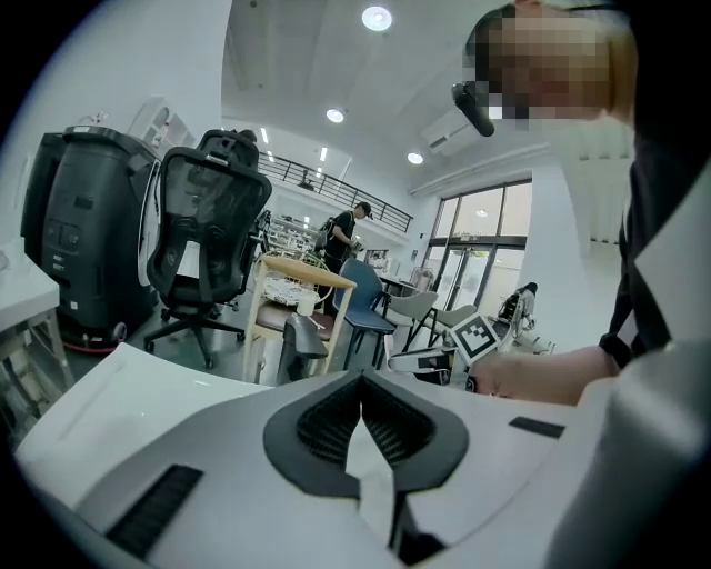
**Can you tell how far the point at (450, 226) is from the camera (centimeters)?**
500.1 centimeters.

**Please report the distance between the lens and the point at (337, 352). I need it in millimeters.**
1386 millimeters.

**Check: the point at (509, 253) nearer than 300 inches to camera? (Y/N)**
Y.

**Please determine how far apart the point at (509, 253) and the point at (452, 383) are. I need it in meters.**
4.569 meters.

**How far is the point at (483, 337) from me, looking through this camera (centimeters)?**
22.9 centimeters.

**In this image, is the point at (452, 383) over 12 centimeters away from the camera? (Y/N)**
Y.

